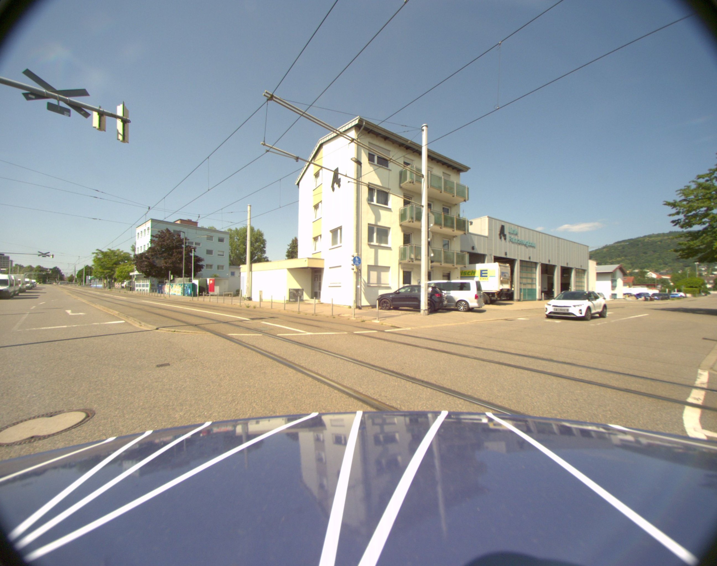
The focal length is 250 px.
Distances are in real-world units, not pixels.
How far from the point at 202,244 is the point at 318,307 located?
51.5m

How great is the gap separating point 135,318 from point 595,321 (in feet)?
76.6

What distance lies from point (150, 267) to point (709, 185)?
204 ft

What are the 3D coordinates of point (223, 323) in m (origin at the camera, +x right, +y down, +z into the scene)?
(-5.91, 1.63, 10.93)

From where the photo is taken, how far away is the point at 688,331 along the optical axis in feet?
35.0

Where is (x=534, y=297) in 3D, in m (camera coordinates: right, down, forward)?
(21.17, 1.40, 30.56)

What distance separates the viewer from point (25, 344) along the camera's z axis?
730 cm

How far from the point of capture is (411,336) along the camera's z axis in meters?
8.66

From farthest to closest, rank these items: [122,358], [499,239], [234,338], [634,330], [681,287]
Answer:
[681,287] > [499,239] > [634,330] > [234,338] > [122,358]

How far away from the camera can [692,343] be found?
8.07 meters

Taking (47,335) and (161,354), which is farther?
(47,335)

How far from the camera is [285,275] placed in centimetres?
2056

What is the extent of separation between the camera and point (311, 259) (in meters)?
21.8

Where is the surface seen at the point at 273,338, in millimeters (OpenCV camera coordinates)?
(-2705, 1647, 7919)

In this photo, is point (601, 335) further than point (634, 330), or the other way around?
point (634, 330)

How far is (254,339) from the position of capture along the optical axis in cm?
764

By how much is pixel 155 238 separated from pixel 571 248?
2848 inches

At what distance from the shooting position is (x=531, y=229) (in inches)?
1170

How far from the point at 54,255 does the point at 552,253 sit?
250 feet

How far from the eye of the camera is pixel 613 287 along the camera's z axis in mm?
47770

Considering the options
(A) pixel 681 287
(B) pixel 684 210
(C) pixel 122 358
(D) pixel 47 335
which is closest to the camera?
(C) pixel 122 358

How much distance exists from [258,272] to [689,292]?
12275cm

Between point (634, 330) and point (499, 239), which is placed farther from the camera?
point (499, 239)
